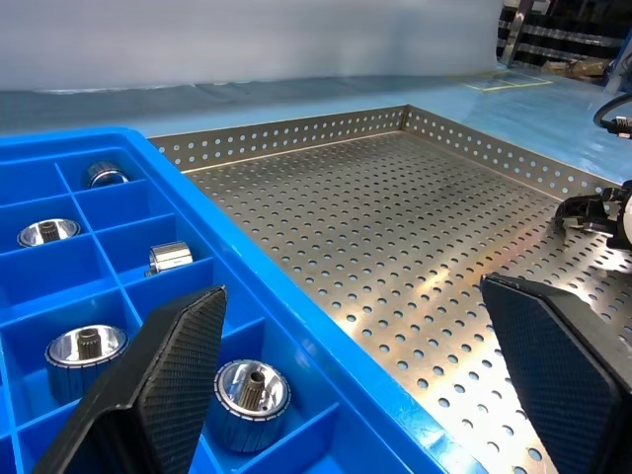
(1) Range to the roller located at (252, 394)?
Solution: 16.9 centimetres
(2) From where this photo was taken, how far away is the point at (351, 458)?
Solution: 15.8 centimetres
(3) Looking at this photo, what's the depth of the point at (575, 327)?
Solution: 7.0 centimetres
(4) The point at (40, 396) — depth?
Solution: 18.1 centimetres
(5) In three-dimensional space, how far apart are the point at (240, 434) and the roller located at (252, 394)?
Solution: 1.7 centimetres
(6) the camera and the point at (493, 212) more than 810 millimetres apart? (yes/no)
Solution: No
